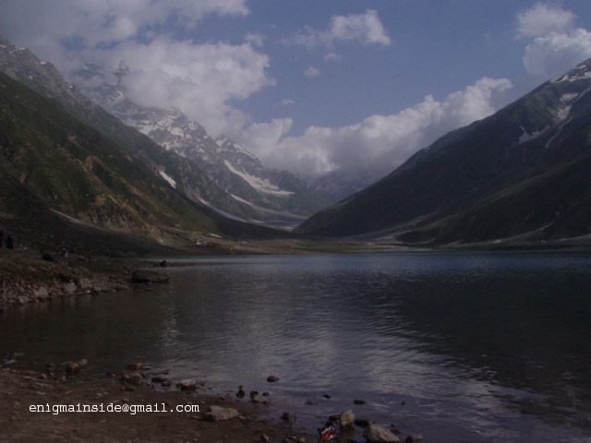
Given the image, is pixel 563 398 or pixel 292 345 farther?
pixel 292 345

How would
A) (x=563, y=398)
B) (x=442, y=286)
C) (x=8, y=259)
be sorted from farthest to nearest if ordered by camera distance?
(x=442, y=286)
(x=8, y=259)
(x=563, y=398)

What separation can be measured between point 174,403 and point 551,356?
22.9 meters

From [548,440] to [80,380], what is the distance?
69.4 feet

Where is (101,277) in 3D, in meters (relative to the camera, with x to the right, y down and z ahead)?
(-29.38, 8.44, 75.88)

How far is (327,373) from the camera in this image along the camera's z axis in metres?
27.7

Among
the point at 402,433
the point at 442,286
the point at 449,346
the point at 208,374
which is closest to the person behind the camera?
the point at 402,433

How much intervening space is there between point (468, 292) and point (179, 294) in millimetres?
39859

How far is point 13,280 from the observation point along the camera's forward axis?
55.8 metres

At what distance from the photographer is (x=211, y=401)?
22.3 meters

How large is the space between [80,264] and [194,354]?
54508 mm

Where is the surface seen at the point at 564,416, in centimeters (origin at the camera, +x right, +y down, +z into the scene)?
(1097, 796, 2045)

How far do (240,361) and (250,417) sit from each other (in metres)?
10.4

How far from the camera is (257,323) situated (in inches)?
1769

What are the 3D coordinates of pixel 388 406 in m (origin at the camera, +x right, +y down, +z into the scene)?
(4.09, 8.16, 22.12)

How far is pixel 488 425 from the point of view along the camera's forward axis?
19781 mm

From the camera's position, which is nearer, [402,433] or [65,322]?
[402,433]

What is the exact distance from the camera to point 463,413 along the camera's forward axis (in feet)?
69.4

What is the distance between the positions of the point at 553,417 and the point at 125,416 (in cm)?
1718

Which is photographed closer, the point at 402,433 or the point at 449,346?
the point at 402,433

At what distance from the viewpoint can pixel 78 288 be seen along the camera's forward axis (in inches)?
2559

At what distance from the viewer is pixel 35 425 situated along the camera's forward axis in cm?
1759

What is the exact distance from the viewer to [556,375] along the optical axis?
26453 mm
